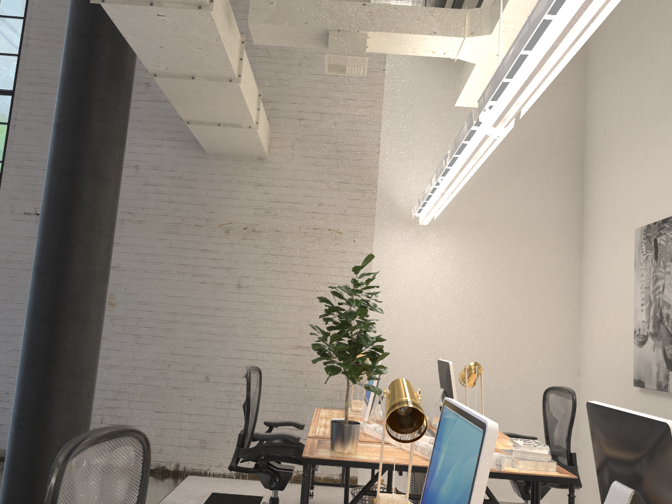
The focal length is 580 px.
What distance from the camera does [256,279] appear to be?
5493mm

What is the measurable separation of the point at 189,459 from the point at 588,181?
4510mm

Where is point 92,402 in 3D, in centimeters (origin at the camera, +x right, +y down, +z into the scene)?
(-178, 103, 425)

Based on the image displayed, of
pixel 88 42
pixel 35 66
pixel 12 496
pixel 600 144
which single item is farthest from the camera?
pixel 35 66

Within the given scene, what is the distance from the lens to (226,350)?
5.41 meters

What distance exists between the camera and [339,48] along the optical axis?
3.35 metres

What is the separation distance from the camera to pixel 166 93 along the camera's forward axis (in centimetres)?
423

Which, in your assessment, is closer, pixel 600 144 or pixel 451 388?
pixel 451 388

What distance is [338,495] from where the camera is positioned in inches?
196

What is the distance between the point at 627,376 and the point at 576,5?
11.5 ft

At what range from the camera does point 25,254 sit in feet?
18.1

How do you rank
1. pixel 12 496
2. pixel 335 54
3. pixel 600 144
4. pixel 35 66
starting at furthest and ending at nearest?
pixel 35 66, pixel 600 144, pixel 12 496, pixel 335 54

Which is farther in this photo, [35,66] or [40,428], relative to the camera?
[35,66]

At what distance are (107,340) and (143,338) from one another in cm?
33

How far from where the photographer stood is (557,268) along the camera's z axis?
5.50m

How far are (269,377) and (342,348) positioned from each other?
2487 mm

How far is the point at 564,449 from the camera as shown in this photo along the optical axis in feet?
13.9

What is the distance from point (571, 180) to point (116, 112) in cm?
412

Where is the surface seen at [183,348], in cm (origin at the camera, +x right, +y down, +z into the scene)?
(-142, 82, 541)

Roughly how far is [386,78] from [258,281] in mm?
2355

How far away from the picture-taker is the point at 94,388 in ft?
14.0

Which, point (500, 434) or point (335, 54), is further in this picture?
point (500, 434)

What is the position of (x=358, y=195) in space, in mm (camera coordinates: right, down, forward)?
(218, -626, 5594)
